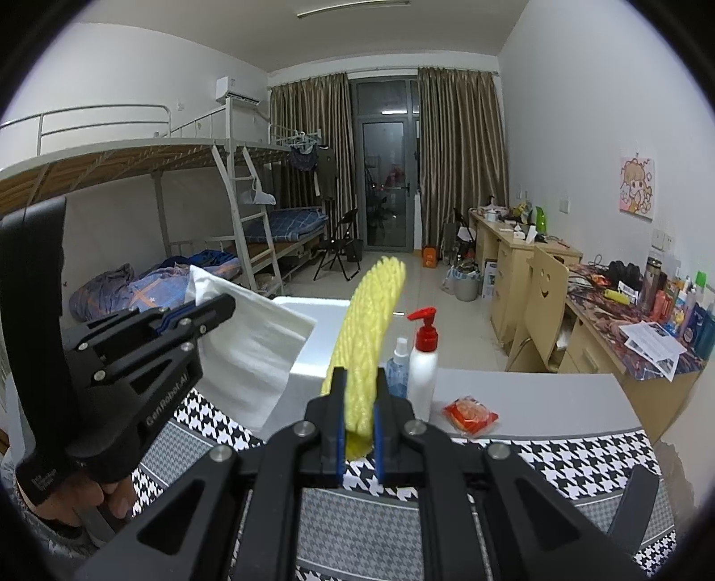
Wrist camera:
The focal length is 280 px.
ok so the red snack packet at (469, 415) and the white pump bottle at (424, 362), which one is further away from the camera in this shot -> the red snack packet
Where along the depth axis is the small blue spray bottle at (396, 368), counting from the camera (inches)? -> 15.8 in
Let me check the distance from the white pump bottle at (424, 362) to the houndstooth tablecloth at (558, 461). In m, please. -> 0.279 m
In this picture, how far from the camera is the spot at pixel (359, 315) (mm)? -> 139 mm
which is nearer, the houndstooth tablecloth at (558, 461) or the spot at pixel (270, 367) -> the spot at pixel (270, 367)
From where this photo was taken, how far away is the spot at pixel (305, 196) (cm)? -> 372.6 cm
